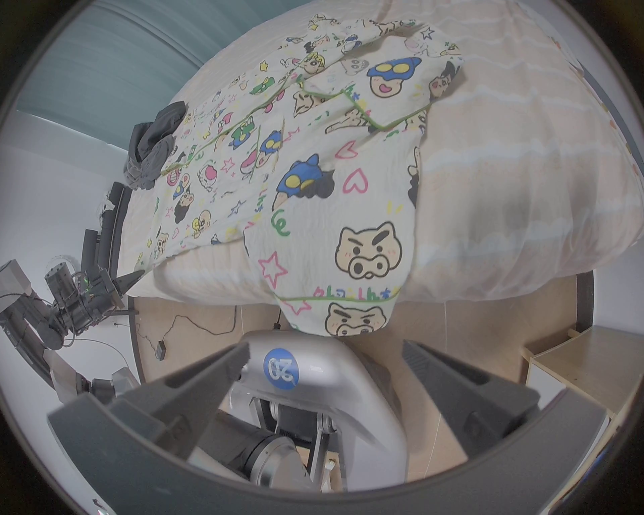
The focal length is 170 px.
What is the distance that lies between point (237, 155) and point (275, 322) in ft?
2.004

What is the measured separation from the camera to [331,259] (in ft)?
0.447

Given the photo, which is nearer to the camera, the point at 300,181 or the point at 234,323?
the point at 300,181

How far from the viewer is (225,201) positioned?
191 mm

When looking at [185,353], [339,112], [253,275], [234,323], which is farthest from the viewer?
[185,353]

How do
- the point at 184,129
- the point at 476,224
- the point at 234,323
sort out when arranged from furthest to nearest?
the point at 234,323 → the point at 184,129 → the point at 476,224

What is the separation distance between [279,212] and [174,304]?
54.24 inches

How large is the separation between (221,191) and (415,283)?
0.779ft

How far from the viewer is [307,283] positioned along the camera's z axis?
0.451 feet

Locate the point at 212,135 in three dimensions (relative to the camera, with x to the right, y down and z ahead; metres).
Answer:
(-0.207, -0.231, 0.252)

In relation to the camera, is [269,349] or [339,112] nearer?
[339,112]

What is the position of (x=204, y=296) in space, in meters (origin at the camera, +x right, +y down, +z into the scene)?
(-0.216, 0.073, 0.281)

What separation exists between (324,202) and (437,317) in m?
0.518

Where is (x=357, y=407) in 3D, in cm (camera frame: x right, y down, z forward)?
(7.3, 30.4, 28.1)

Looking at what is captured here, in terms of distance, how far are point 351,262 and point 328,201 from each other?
0.171 ft

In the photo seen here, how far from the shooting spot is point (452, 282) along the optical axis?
0.126 metres

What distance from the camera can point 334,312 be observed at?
137 mm

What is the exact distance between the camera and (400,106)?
116mm

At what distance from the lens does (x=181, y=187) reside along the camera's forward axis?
242mm

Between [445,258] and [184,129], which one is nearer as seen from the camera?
[445,258]

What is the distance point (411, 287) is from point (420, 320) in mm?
425

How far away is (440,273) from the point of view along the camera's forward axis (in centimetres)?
12.4

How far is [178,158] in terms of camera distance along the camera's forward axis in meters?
0.304
